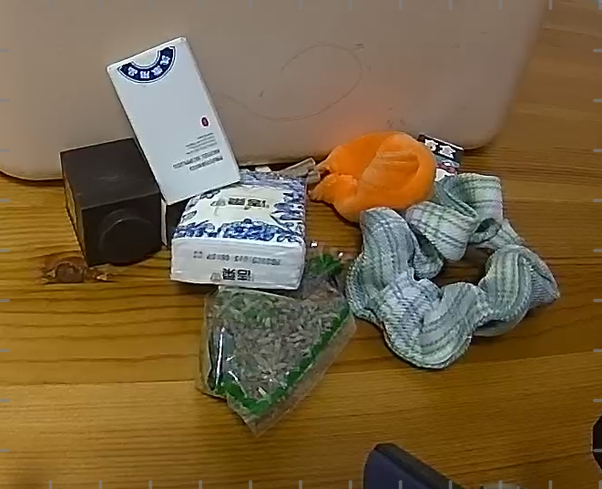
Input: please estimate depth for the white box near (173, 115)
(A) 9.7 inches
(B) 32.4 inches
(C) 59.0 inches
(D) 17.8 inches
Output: (A)
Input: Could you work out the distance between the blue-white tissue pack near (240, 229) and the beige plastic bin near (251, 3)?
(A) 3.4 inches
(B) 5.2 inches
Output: (A)
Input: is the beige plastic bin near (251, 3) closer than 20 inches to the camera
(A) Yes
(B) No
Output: (A)
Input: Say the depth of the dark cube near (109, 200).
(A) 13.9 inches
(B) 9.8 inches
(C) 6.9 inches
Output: (B)
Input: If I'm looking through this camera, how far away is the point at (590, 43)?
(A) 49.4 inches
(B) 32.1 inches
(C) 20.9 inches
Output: (C)
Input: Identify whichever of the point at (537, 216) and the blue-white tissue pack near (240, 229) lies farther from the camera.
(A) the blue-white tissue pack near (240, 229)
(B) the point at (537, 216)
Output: (B)
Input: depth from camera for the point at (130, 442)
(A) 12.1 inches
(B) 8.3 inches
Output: (B)
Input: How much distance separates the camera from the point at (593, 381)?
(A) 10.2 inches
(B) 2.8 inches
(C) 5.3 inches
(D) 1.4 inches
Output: (A)
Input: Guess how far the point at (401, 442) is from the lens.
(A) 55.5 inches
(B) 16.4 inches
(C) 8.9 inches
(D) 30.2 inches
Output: (C)
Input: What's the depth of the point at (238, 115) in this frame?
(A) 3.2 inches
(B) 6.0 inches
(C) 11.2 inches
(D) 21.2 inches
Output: (C)
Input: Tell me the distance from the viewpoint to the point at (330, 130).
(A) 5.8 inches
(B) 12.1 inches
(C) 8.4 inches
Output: (B)
